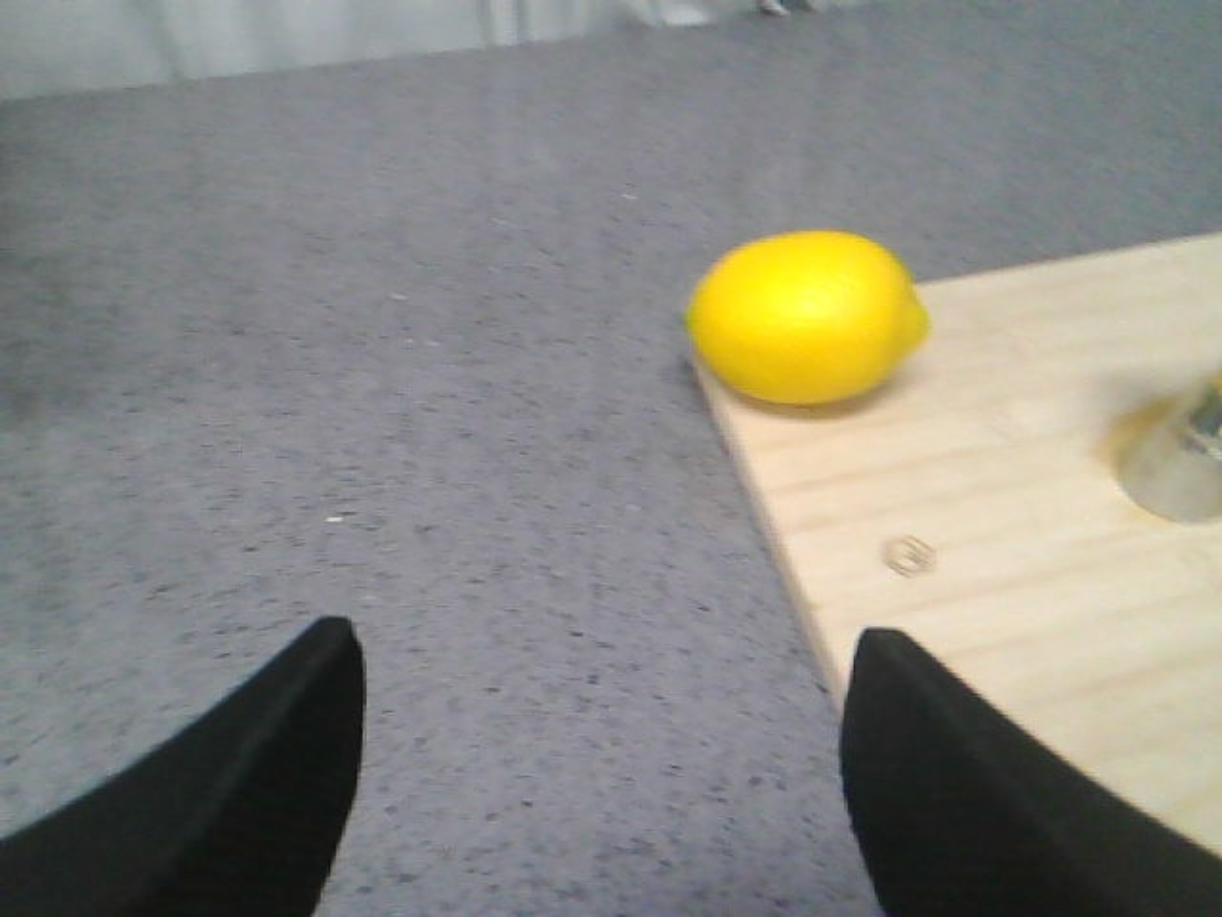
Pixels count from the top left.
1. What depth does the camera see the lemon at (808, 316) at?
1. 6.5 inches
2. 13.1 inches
2.
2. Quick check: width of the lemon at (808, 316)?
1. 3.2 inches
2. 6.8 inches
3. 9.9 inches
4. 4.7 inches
1.
